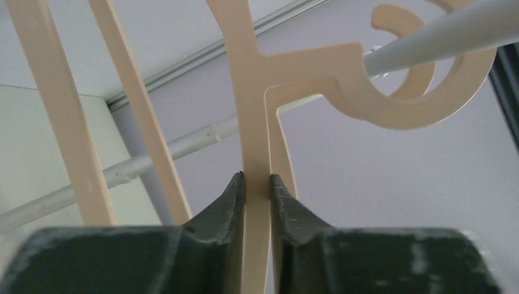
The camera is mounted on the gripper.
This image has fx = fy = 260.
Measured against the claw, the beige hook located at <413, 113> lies right.
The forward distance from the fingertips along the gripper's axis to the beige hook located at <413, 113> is 0.6 in.
